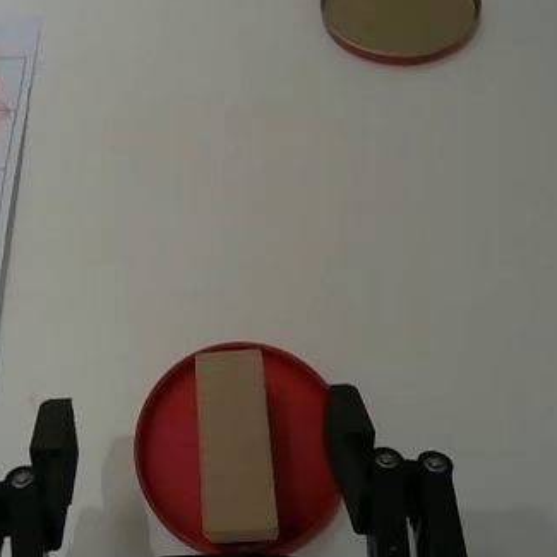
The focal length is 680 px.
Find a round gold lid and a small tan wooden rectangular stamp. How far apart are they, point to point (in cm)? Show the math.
Round gold lid: pixel (400, 4), depth ≈ 29.0 cm
Small tan wooden rectangular stamp: pixel (237, 444), depth ≈ 17.3 cm
Offset across the image ≈ 17.4 cm
Depth offset = 29.0 - 17.3 = 11.7 cm
Straight-line distance = √(offset across the image² + depth offset²) = √(17.4² + 11.7²) = 21.0 cm
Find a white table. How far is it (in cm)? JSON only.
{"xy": [527, 259], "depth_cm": 22.6}
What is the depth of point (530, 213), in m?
0.235
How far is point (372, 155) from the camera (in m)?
0.255
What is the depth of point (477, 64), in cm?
27.1
